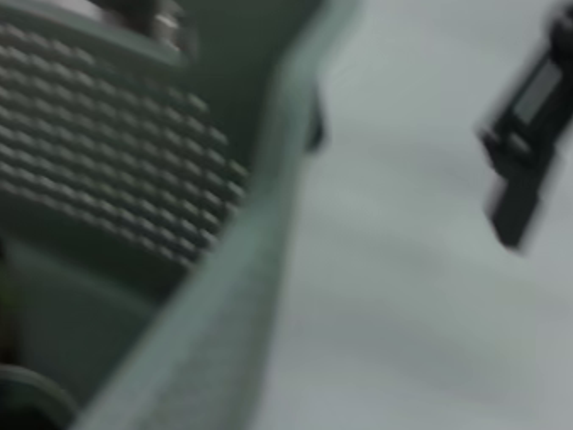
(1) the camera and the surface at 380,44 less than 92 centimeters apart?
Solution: yes
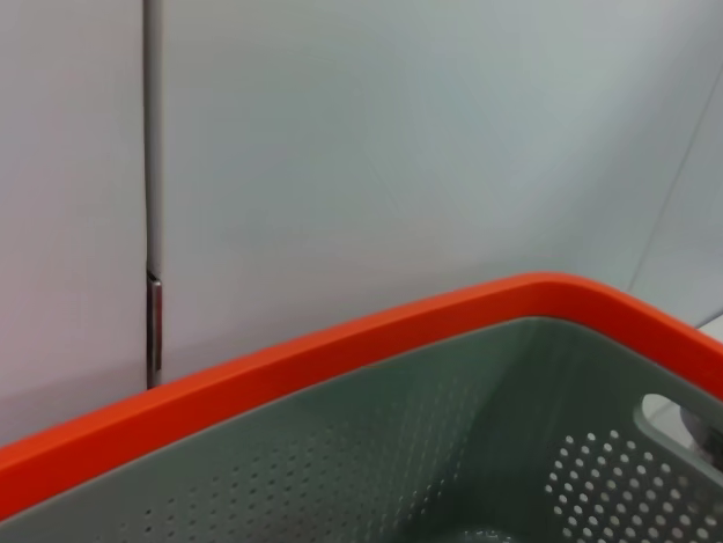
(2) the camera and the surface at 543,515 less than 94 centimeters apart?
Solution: yes
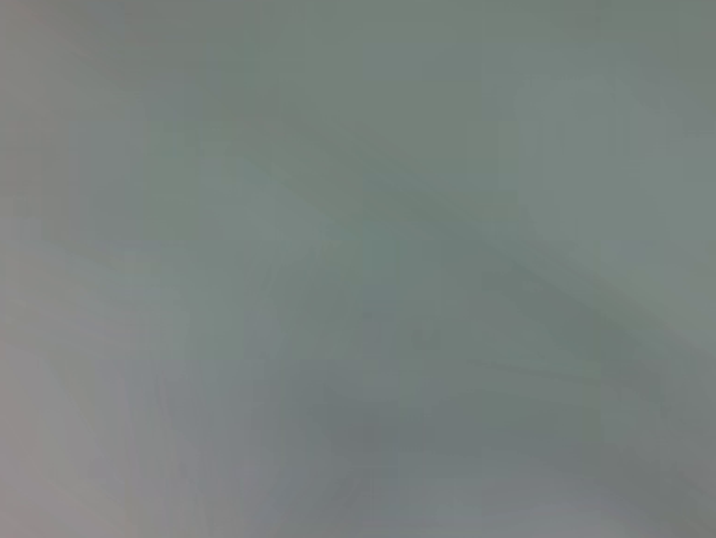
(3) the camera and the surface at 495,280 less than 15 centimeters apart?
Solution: no
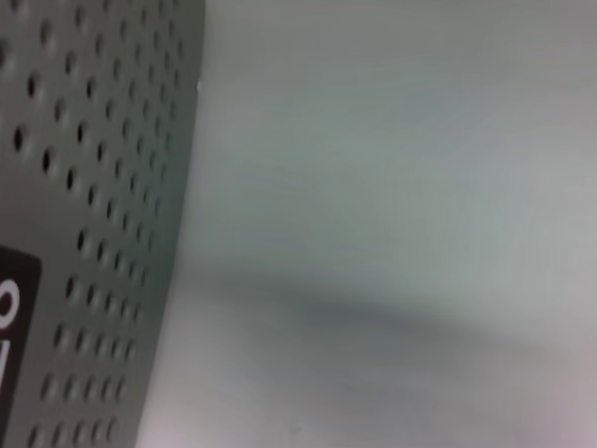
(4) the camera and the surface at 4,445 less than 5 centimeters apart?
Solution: no
